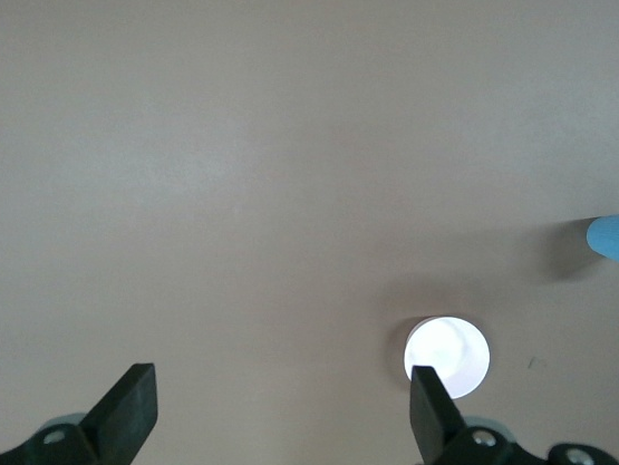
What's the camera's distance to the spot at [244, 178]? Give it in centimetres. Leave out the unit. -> 63
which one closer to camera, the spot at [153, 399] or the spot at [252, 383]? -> spot at [153, 399]
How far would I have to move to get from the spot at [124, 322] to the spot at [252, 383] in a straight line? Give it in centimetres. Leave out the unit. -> 22
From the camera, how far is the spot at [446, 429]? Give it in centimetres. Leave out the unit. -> 11
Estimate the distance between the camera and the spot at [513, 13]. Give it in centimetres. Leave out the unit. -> 60
